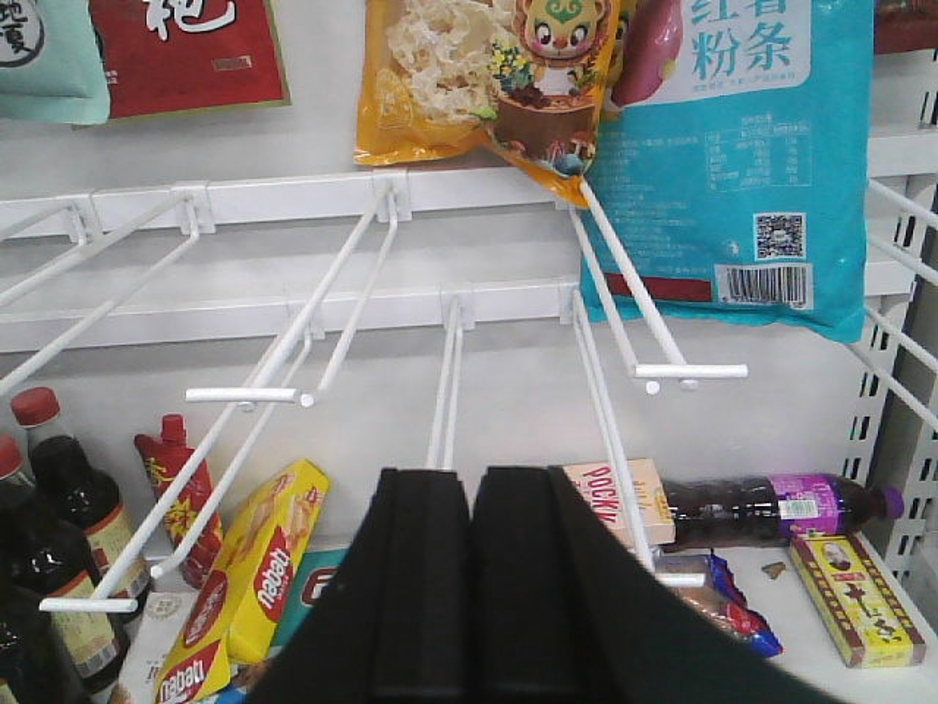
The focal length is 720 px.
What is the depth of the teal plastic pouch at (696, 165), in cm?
42.0
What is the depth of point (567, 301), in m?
0.578
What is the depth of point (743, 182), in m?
0.437
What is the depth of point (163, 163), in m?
0.544
